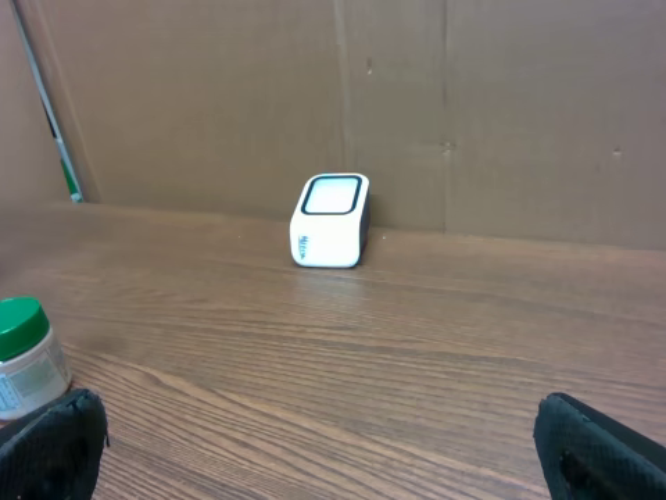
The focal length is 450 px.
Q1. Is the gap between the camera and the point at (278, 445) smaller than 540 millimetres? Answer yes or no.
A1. Yes.

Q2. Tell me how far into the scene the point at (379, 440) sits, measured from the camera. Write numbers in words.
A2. Three hundred nineteen millimetres.

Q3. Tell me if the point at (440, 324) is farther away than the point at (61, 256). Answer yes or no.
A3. No.

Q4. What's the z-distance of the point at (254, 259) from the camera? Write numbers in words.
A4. Six hundred twenty millimetres.

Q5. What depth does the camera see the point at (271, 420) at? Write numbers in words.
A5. Three hundred forty-seven millimetres.

